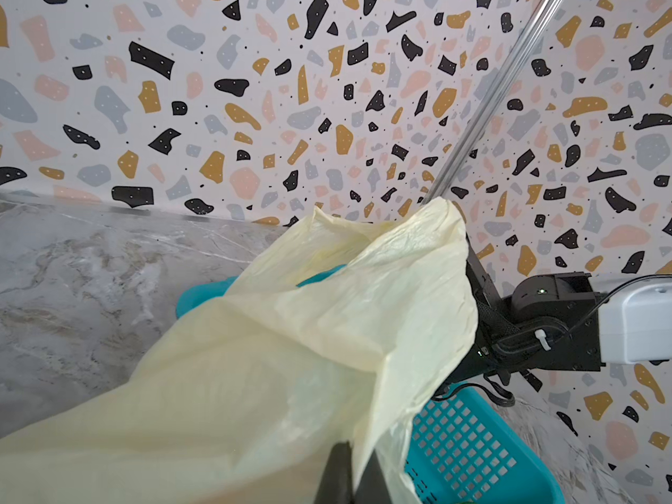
From the viewpoint of this photo, pixel (x=126, y=259) is 47.9 cm away.
The depth of pixel (x=299, y=117) is 64.6 cm.
A straight line from pixel (x=126, y=259) to pixel (x=6, y=127) would be 20.0 cm long.
Out of pixel (x=253, y=244) and pixel (x=3, y=283), the one further from the camera is pixel (x=253, y=244).
The distance between the camera and pixel (x=6, y=127) comes out to 46.5 cm.
The Euclidean distance from pixel (x=3, y=283) to pixel (x=594, y=259) measures 91.1 cm.
Between pixel (x=594, y=259) and pixel (x=42, y=100), the one that lies farther from the camera is pixel (x=594, y=259).
